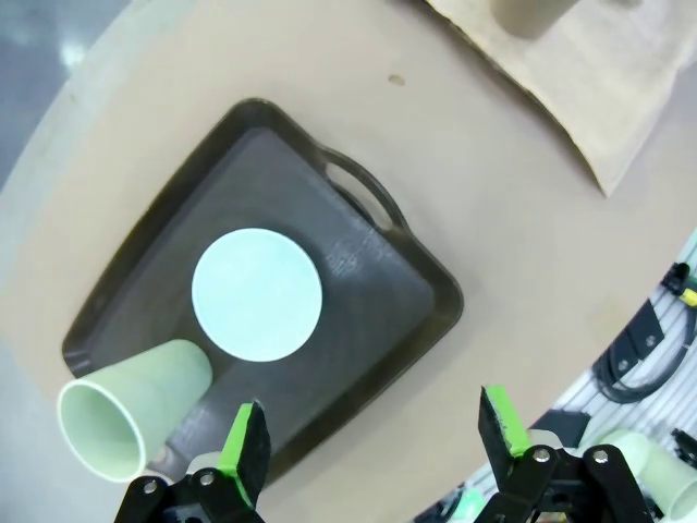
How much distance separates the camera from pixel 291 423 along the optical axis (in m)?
0.393

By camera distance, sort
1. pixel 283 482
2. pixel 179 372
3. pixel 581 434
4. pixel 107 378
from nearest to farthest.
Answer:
pixel 107 378
pixel 179 372
pixel 283 482
pixel 581 434

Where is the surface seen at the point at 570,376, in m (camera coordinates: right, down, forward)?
(0.239, 0.117, 0.371)

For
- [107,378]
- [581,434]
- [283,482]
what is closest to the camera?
[107,378]

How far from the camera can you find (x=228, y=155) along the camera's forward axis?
1.205 feet

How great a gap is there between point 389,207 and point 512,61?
0.193 metres

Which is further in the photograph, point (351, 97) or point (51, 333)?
point (51, 333)

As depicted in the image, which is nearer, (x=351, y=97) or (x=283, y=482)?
(x=351, y=97)

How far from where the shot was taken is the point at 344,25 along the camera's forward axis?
0.348 metres

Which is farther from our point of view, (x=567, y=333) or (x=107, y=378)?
(x=567, y=333)

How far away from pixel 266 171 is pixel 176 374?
8.07 inches

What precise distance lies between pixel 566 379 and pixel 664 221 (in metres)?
0.212

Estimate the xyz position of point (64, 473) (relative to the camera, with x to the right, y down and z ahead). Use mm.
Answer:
(-438, 318, 440)

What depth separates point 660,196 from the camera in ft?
1.119

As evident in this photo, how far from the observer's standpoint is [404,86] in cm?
35.1

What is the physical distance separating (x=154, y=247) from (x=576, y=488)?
41.0cm

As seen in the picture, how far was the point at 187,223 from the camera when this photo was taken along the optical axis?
0.378m

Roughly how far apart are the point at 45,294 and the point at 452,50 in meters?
0.557

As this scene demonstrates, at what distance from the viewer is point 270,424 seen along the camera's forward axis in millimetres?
395

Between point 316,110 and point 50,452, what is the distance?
2.016ft

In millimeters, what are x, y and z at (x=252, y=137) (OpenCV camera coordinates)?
(-93, -126, 364)

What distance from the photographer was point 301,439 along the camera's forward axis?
15.21 inches

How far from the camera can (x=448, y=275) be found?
1.126 ft
